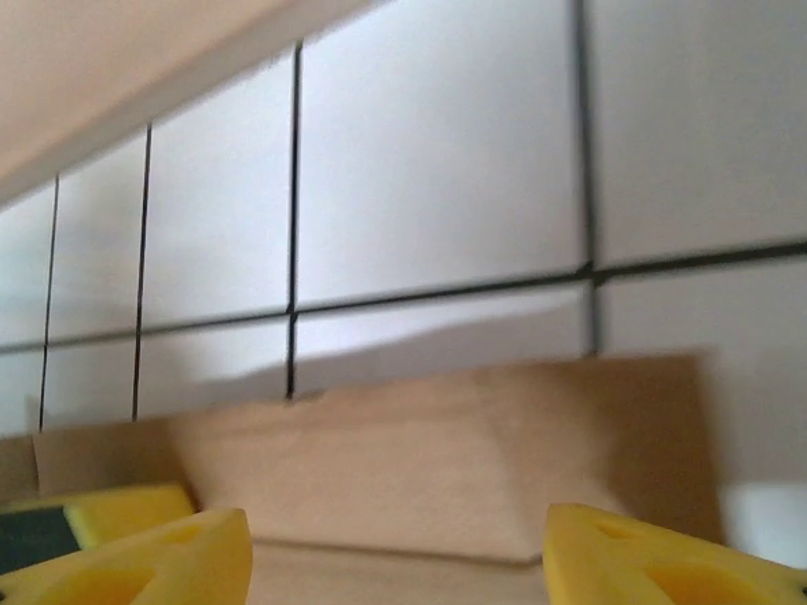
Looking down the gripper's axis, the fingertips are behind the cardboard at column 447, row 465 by 5 cm.
